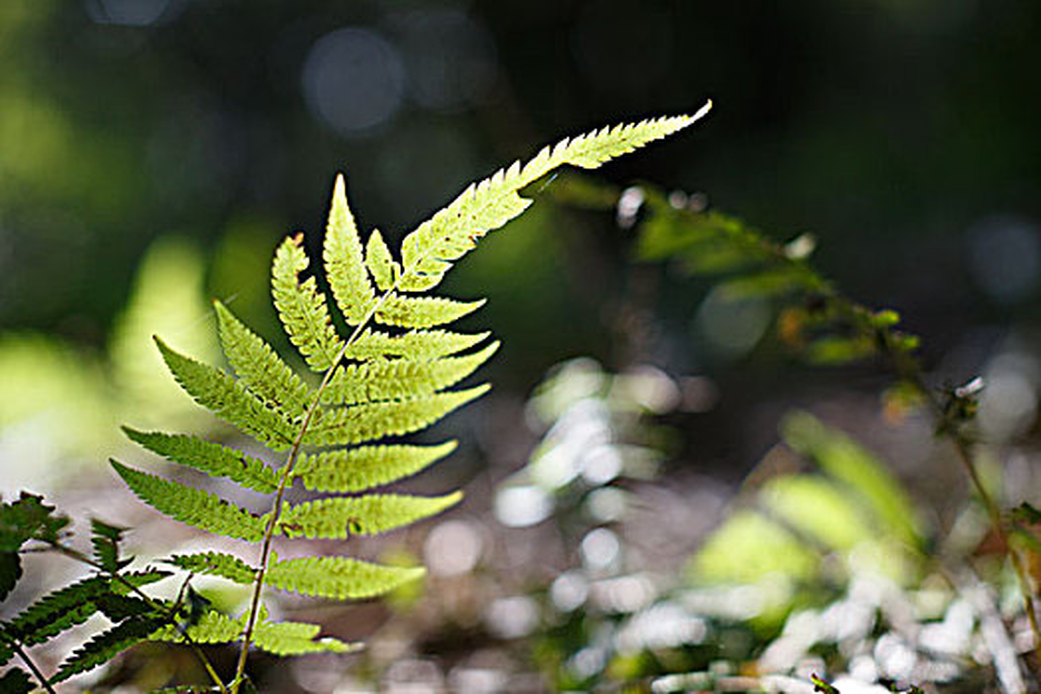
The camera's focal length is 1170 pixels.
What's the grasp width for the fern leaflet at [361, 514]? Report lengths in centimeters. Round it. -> Roughly 1 centimeter
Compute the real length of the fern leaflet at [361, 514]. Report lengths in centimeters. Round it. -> Roughly 5 centimeters
